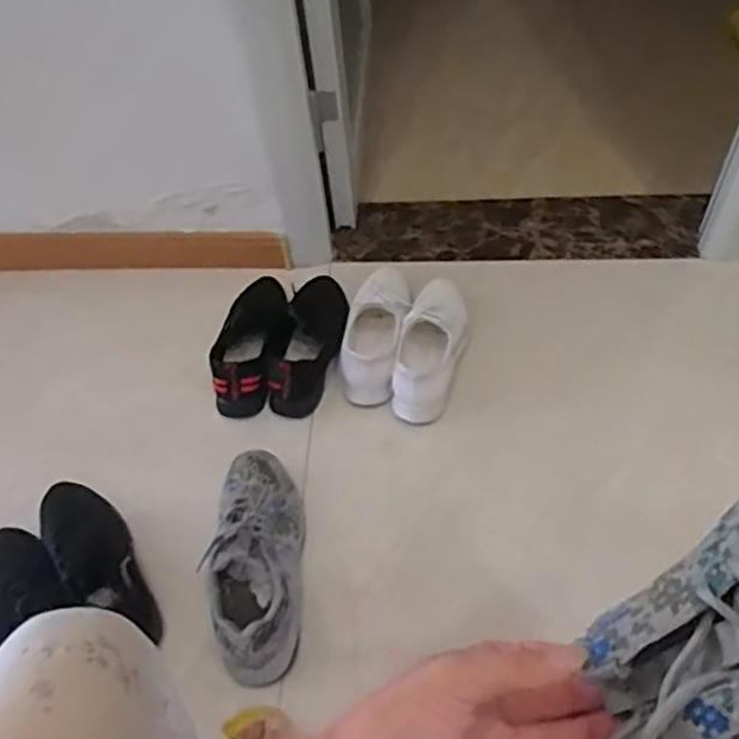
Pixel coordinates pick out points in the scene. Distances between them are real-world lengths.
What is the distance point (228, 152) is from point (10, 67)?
0.31 meters

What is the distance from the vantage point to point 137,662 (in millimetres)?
429

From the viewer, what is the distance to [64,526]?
2.999 feet

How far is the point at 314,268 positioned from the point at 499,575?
593 mm

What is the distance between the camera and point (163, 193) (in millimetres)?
1153

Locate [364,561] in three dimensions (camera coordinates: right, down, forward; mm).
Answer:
(-6, 248, 954)

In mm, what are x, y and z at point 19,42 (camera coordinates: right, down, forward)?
(-413, -388, 843)

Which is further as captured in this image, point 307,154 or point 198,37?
point 307,154

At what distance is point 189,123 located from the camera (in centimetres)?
104.3

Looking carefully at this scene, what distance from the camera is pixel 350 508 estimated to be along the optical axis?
997mm

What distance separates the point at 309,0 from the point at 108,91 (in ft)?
0.99

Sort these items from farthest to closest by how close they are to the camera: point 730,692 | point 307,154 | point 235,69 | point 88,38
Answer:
1. point 307,154
2. point 235,69
3. point 88,38
4. point 730,692

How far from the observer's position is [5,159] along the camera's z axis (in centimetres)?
102.4

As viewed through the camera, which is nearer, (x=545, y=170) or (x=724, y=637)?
(x=724, y=637)

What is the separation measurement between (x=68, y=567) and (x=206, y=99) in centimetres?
63.9

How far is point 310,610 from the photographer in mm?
923

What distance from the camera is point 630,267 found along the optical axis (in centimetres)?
120.1

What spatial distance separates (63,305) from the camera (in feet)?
4.11

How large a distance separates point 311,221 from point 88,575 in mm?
634

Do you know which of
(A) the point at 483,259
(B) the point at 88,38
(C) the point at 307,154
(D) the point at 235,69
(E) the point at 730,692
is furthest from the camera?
(A) the point at 483,259

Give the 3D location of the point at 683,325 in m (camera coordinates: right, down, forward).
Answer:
(0.491, -0.070, 1.126)

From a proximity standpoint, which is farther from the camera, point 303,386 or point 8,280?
point 8,280

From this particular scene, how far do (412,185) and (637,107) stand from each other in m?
0.49
